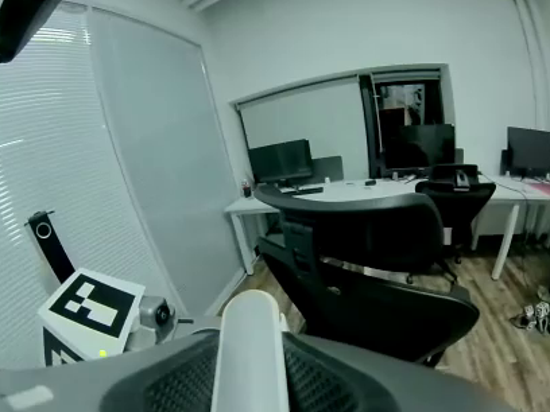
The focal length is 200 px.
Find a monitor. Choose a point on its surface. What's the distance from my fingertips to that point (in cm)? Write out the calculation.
Where the fingertips would meet: at (235, 330), depth ≈ 10.7 cm
Monitor: at (282, 162), depth ≈ 188.1 cm
Forward = object depth - fingertip depth = 188.1 - 10.7 = 177.4 cm
Right of the fingertips ≈ 34.2 cm
Down from the fingertips ≈ -75.2 cm
Distance = sqrt(forward^2 + right^2 + down^2) = sqrt(177.4^2 + 34.2^2 + (-75.2)^2) = 195.7 cm
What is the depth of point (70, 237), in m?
0.76
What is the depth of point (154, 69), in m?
1.12
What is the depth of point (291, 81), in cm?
167.3
